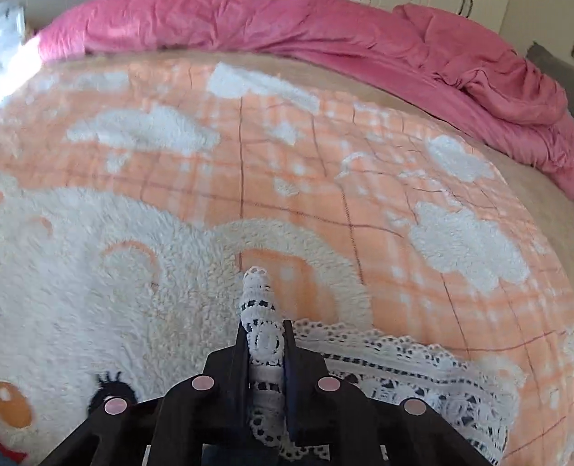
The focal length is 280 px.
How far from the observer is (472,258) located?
20.1 centimetres

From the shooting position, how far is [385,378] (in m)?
0.119

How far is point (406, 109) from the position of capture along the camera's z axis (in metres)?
0.450

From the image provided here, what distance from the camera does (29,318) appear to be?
0.342ft

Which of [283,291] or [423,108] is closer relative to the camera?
[283,291]

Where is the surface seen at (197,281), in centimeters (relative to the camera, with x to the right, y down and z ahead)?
(-4.8, 2.6, 14.4)

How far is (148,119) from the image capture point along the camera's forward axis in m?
0.251

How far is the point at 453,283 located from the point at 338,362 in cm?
11.6

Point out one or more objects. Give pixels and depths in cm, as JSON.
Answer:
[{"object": "duvet", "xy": [313, 25], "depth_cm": 48.5}, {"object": "blanket", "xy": [313, 163], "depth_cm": 23.0}]

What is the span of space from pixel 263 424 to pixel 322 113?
0.985 feet

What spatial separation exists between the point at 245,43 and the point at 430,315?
621 mm

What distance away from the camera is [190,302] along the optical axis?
136 millimetres

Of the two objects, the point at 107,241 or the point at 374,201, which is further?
the point at 374,201

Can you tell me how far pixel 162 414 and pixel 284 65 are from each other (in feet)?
1.884

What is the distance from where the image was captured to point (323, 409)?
6.6cm

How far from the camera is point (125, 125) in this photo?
0.241 meters

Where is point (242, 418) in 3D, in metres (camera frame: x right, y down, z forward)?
(-0.011, 0.048, 0.062)

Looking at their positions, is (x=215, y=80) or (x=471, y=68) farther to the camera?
(x=471, y=68)
